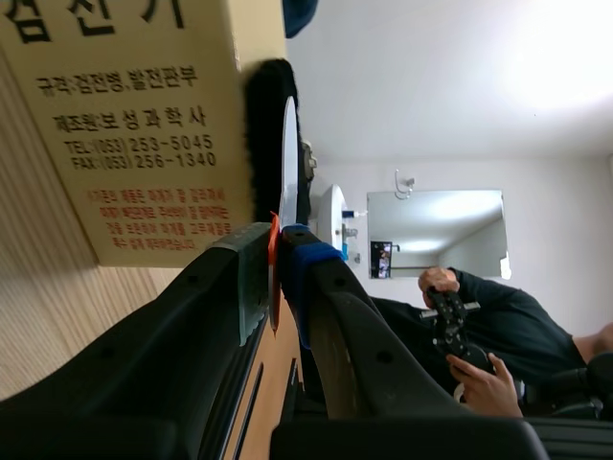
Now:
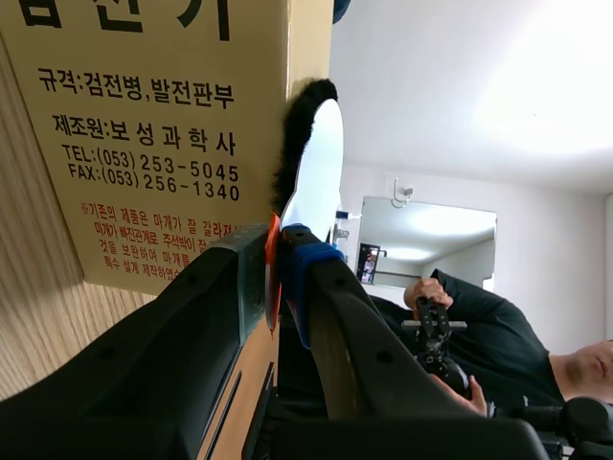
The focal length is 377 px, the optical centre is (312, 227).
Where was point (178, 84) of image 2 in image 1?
[150, 72]
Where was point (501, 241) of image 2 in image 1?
[510, 218]
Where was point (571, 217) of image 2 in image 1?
[577, 182]
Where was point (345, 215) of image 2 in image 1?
[351, 213]
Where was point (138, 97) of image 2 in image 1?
[120, 88]
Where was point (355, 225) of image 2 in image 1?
[363, 223]
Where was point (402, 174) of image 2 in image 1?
[402, 165]
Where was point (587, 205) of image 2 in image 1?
[592, 169]
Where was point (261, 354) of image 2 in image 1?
[283, 346]
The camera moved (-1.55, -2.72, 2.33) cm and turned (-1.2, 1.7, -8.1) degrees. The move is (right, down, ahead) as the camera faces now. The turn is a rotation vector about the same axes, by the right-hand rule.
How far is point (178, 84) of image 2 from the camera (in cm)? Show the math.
Same point in image 1: (150, 72)
Lens distortion: small
Corrected for the turn = (150, 72) rotated by (1.2, -1.7, 8.1) degrees = (160, 38)
Parallax in y = 38 − 84 = -46 px
Pixels from centre = 38 − 227 = -189 px
Depth = (focal length × move down − pixels from centre × move ahead) / parallax = (377 × (-2.72) − (-189) × 2.33) / (-46) = (-1025.44 − (-440.37)) / (-46) = -585.07 / (-46) = 12.7 cm
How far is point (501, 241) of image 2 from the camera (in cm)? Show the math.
Same point in image 1: (510, 218)
Lens distortion: small
Corrected for the turn = (510, 218) rotated by (1.2, -1.7, 8.1) degrees = (496, 237)
Parallax in x = 496 − 501 = -5 px, too small to triangulate
Depth ≈ 235.0 cm
